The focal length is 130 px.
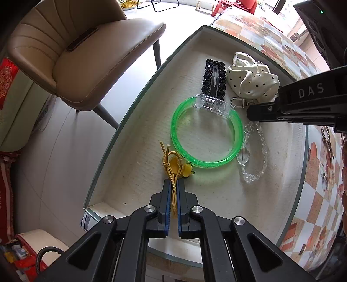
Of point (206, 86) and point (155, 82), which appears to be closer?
point (155, 82)

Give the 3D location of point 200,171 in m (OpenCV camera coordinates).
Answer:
(0.026, 0.024, 0.132)

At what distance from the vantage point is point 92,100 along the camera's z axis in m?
0.306

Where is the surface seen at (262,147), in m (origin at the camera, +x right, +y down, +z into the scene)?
(0.109, -0.001, 0.141)

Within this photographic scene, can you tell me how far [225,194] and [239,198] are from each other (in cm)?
1.9

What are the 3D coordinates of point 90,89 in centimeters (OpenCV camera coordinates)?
(-23.4, -16.0, 28.8)

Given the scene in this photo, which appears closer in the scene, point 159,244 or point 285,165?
point 159,244

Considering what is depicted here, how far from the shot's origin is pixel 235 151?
0.415 feet

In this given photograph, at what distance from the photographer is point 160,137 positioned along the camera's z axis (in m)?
0.137

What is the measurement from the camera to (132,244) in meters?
0.049

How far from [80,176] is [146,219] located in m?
0.835

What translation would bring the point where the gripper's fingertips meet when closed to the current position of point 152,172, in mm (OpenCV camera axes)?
(-23, -10, 0)

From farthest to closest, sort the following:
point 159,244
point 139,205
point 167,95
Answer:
point 167,95 → point 139,205 → point 159,244

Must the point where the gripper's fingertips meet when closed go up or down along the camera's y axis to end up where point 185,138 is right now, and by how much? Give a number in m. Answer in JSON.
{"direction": "up", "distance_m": 0.045}

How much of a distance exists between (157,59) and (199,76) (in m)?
0.578

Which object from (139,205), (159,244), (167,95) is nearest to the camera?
(159,244)

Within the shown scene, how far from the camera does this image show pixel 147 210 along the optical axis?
0.076 metres

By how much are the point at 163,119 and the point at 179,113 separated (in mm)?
20

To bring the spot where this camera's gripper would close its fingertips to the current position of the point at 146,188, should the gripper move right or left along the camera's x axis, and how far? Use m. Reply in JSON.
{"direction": "left", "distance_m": 0.029}

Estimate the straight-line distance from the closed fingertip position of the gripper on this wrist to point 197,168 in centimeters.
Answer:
2.7

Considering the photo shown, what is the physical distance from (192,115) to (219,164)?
0.198ft

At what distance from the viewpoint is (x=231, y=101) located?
0.149 m

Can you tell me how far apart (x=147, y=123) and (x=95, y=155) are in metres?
0.710

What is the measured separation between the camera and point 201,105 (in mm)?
142

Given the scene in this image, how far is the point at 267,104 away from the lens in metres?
0.106

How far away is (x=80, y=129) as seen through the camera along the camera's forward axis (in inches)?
28.05

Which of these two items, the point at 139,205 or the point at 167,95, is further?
the point at 167,95
